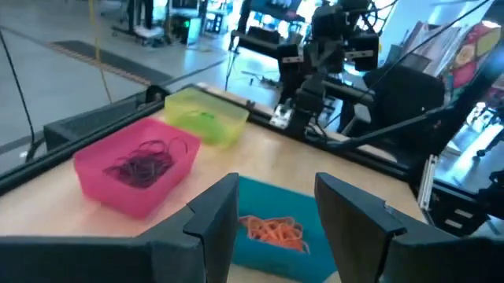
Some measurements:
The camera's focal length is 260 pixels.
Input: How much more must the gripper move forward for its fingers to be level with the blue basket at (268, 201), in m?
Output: 0.290
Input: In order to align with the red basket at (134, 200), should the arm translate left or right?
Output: left
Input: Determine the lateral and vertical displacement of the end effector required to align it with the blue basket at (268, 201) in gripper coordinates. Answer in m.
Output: 0.015 to the right and 0.192 down
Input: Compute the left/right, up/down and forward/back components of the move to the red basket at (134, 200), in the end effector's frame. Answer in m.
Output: 0.178 to the left, 0.140 down and 0.209 forward
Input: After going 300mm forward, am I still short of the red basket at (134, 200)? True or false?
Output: False
